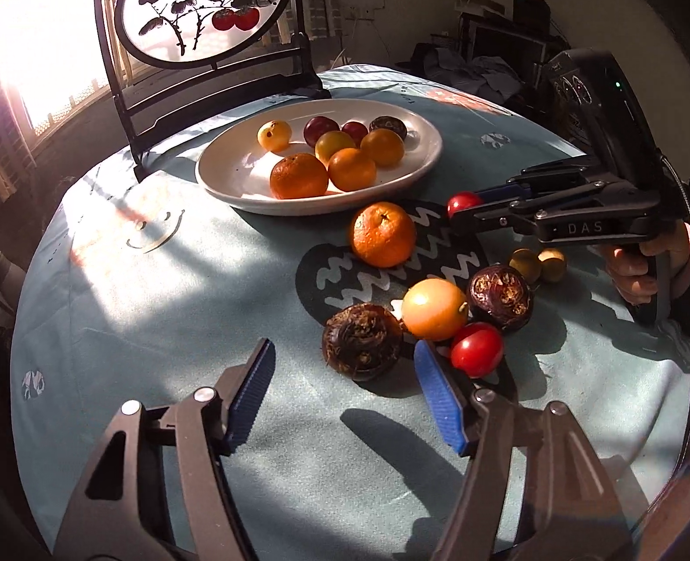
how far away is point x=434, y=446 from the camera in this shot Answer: Depth: 113 millimetres.
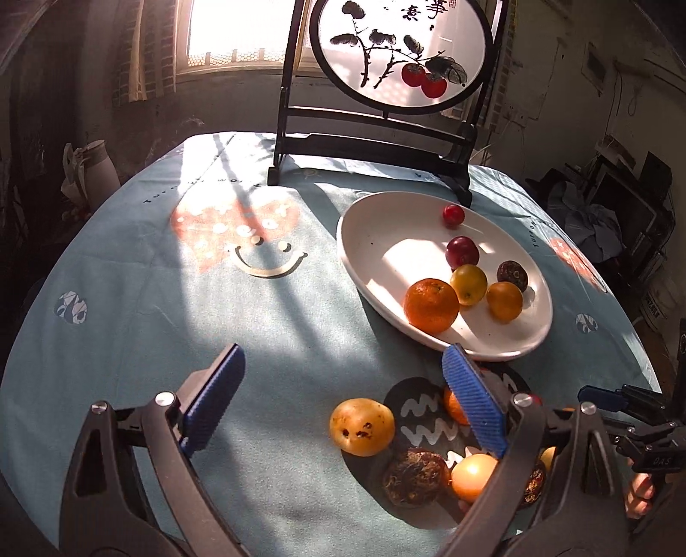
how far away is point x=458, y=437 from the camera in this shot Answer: Depth: 153 millimetres.
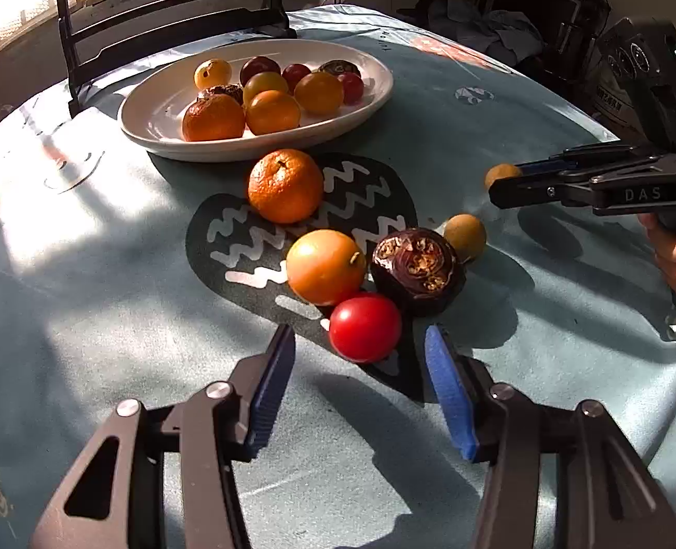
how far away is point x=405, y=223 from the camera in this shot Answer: Depth: 192 millimetres.
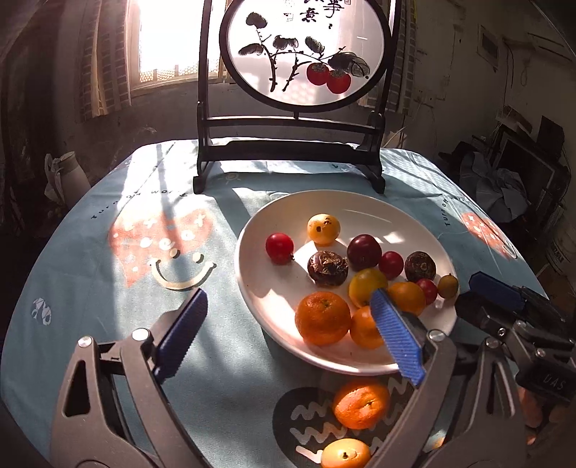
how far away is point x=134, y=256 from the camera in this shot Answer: Depth: 222 millimetres.
